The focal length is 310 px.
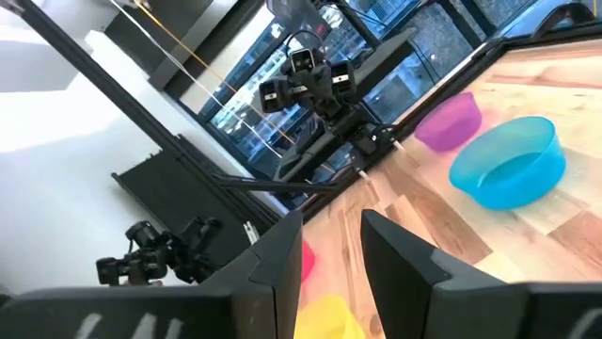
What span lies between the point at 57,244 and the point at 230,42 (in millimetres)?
2537

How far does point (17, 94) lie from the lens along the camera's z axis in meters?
2.773

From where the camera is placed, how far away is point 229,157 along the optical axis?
377.2 centimetres

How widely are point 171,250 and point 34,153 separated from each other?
8.768 feet

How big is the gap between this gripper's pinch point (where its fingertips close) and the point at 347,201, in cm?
62.2

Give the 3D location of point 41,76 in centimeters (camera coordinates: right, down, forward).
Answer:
(-250.6, -88.2, 285.4)

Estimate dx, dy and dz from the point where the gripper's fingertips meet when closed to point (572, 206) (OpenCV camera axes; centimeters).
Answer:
(24.0, 1.6, 17.6)

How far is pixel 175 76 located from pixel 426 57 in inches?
111.70

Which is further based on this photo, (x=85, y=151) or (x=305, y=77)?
(x=85, y=151)

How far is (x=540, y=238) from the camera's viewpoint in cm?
28.5

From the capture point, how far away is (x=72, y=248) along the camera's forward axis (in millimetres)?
2425

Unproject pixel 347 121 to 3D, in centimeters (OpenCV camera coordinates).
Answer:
(9.7, -11.4, 72.6)

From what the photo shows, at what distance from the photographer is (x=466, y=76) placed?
0.721 metres

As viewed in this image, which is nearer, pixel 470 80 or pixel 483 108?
pixel 483 108

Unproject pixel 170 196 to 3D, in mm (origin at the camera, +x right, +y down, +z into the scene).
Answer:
(-1415, 271, 3161)

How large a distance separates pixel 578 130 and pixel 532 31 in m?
0.353

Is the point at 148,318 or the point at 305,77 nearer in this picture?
the point at 148,318

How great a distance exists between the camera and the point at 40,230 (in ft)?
7.700

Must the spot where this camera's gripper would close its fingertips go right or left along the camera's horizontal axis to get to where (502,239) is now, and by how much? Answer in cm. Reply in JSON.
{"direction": "right", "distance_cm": 19.4}

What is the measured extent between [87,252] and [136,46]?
2321 millimetres

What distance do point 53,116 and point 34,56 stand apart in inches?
22.05

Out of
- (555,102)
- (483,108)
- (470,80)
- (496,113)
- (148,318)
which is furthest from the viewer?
(470,80)

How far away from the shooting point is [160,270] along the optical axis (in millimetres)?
805

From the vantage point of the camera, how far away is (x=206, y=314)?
0.036 metres

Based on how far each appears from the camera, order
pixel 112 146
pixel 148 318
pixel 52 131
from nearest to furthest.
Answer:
pixel 148 318 → pixel 52 131 → pixel 112 146

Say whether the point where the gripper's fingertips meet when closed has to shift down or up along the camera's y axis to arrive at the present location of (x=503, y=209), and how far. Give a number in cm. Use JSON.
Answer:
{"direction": "down", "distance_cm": 2.6}

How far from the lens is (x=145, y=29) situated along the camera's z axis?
3383mm
